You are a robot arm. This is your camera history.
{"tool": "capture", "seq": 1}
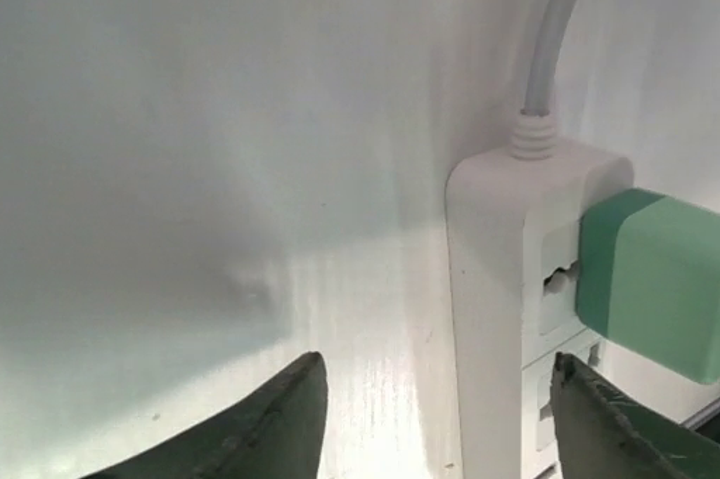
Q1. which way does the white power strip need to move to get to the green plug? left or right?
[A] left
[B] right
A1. B

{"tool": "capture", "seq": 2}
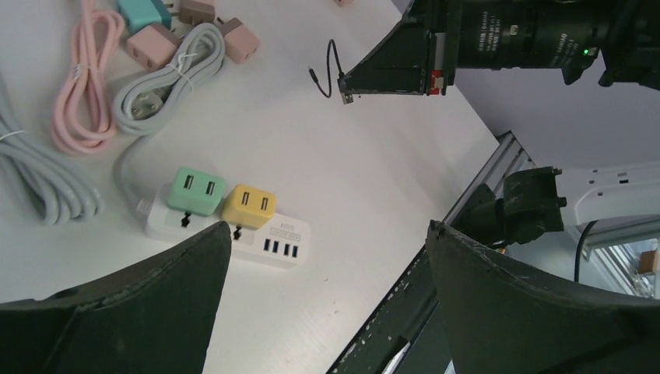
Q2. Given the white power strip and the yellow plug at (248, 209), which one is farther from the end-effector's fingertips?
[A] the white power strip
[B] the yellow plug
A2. A

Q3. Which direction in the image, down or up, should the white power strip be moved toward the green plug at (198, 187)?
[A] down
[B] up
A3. B

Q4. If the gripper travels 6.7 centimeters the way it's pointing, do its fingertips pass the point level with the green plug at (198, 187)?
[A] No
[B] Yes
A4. A

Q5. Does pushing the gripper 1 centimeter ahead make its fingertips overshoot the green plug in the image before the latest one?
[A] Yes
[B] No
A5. B

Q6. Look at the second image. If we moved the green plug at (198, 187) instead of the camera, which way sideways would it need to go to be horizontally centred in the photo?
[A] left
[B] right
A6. B

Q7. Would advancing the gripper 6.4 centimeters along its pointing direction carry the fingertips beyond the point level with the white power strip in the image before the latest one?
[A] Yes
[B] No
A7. A

